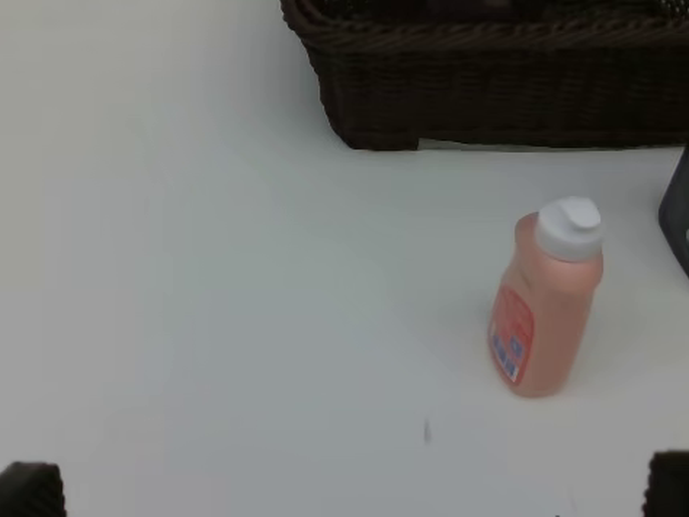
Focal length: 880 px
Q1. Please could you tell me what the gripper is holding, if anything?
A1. Nothing.

Q2. Give the depth of the spot at pixel <143, 336> relative to the camera.
A2. 46.0 cm

Q3. Am I right that the pink bottle at <547, 301> is closer to the camera than the spot at pixel <452, 180>, or not? (Y/N)
A3. Y

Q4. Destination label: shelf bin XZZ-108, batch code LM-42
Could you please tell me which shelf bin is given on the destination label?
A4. XZZ-108

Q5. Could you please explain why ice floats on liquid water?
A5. Ice floats because water expands as it freezes, making ice less dense than liquid water.

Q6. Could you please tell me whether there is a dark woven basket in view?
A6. Yes, there is.

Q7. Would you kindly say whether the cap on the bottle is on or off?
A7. The cap is on.

Q8. Give me the direct distance from the pink bottle at <547, 301> to the spot at pixel <288, 247>.
A8. 16.7 cm

